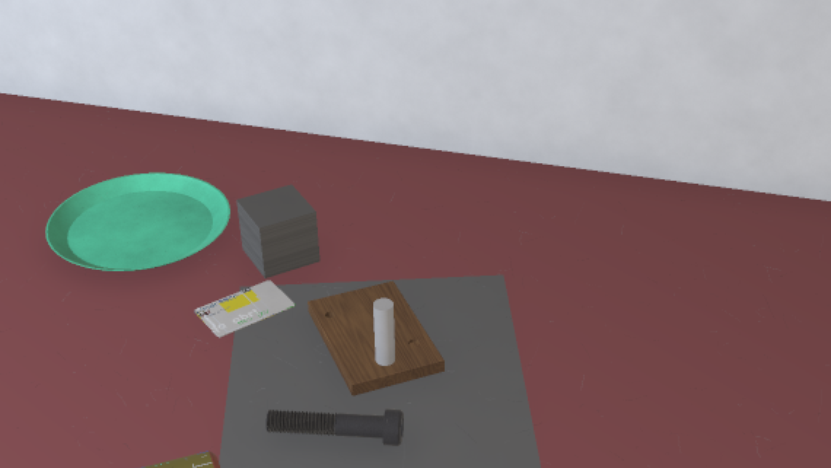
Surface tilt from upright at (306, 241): 0 degrees
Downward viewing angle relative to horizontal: 34 degrees
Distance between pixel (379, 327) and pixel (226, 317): 7.4 in
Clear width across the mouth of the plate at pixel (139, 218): 7.5 in
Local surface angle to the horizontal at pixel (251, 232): 89 degrees
